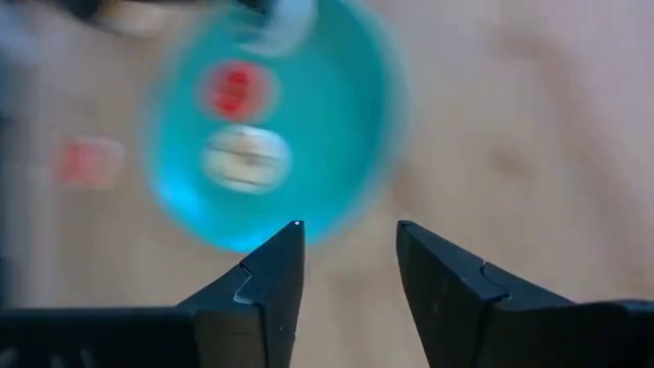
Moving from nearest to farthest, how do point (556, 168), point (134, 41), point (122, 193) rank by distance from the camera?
point (556, 168)
point (122, 193)
point (134, 41)

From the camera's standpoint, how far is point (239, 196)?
0.248 m

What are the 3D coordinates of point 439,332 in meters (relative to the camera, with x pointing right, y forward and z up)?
(0.027, 0.078, -0.035)

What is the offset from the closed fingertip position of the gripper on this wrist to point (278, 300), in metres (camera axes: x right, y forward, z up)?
(-0.020, -0.040, -0.005)

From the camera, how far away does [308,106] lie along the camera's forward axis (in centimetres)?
24.4

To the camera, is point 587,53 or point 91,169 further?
point 91,169

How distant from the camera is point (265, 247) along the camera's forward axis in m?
0.084

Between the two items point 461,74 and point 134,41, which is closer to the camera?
point 461,74

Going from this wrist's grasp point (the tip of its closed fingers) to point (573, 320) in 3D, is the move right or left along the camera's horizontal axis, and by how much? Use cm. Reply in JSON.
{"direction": "right", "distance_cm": 2.1}

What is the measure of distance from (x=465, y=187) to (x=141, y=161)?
0.263 meters

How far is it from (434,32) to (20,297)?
0.427 metres

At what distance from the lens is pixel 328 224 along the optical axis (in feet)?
0.732

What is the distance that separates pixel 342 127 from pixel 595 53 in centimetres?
15.8

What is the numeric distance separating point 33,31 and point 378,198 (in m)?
0.421

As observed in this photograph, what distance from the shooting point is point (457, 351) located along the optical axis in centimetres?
7.1

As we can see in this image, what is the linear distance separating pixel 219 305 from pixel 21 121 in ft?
1.400

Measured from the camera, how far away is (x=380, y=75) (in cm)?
22.1

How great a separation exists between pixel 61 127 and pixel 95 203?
0.314 ft

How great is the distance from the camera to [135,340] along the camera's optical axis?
3.3cm

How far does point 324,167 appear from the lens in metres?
0.233

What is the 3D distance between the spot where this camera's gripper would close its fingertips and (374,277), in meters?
0.118

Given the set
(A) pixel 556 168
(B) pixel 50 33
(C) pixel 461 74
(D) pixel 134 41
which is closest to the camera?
(A) pixel 556 168

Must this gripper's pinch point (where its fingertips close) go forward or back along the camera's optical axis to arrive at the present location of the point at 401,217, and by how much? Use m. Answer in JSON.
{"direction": "forward", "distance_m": 0.109}

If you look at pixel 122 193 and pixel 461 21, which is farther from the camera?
pixel 122 193

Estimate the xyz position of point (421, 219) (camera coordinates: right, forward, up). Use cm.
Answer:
(6.2, 21.4, -2.3)

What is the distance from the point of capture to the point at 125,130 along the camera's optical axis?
30.1 cm

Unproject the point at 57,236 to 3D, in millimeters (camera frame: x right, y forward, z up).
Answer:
(-249, 308, -49)
